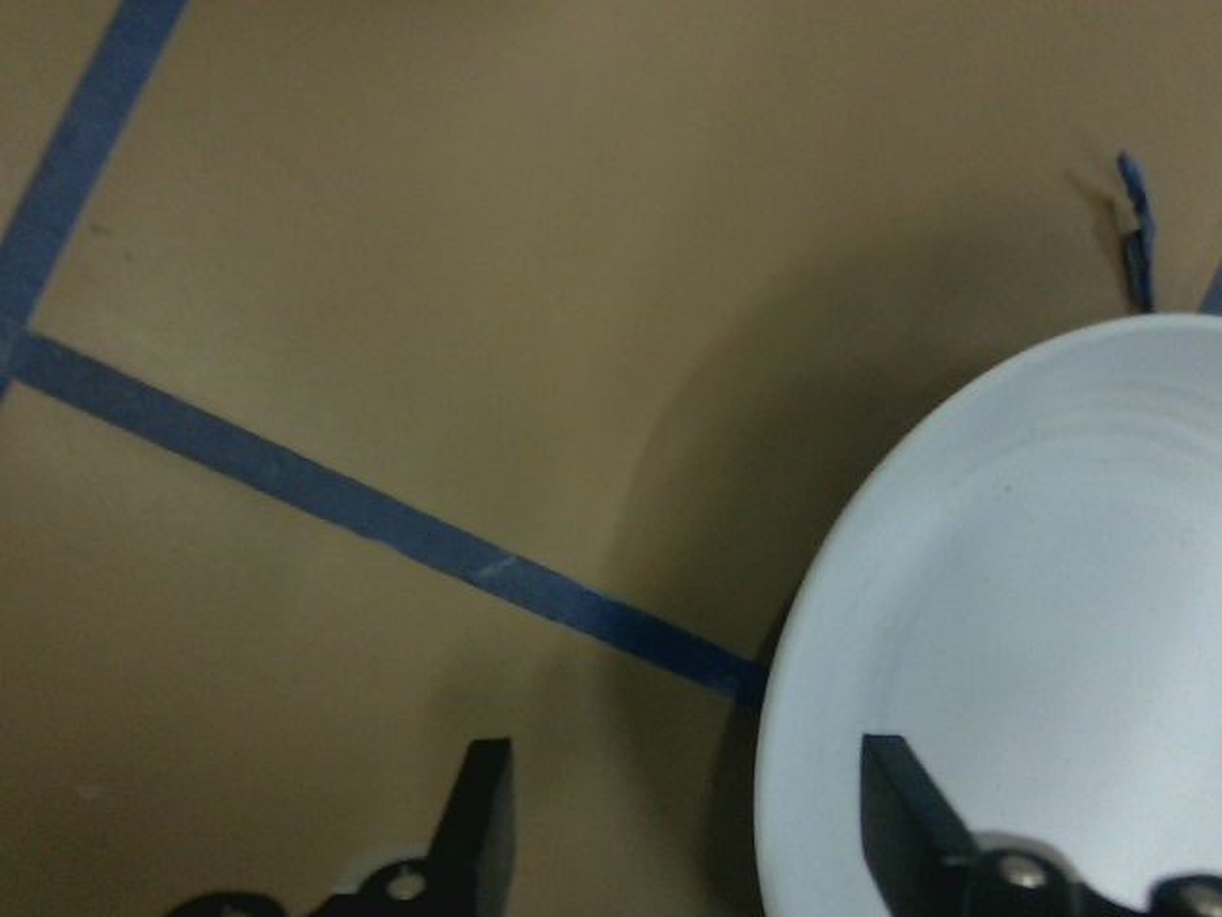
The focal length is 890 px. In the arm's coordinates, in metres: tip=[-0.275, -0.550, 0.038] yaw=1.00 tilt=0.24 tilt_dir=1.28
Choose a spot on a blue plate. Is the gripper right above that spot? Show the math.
Blue plate: at (1033, 633)
Where the gripper would land: (628, 706)
Offset right in the picture ~ 0.104 m
Offset up in the picture ~ 0.010 m
Picture right, in the arm's axes = (cos(yaw), sin(yaw)) = (cos(1.00), sin(1.00)) = (0.540, 0.841)
Picture up, in the arm's axes = (-sin(yaw), cos(yaw)) = (-0.841, 0.540)
Move = offset right * picture right + offset up * picture up = 0.104 * (0.540, 0.841) + 0.010 * (-0.841, 0.540) = (0.048, 0.093) m
New position = tip + move = (-0.275, -0.550) + (0.048, 0.093) = (-0.227, -0.457) m
Length of the move = sqrt(0.048**2 + 0.093**2) = 0.105 m
Lined up (within 0.02 m)? 0.105 >= 0.02, so no
